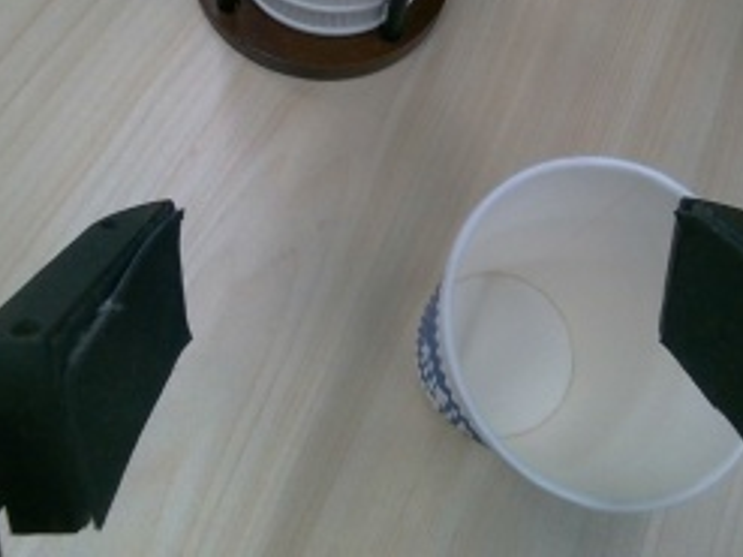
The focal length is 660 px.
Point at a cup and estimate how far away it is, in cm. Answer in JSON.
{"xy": [554, 377], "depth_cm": 23.3}
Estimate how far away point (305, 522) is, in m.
0.211
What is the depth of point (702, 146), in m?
0.272
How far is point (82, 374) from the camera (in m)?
0.069
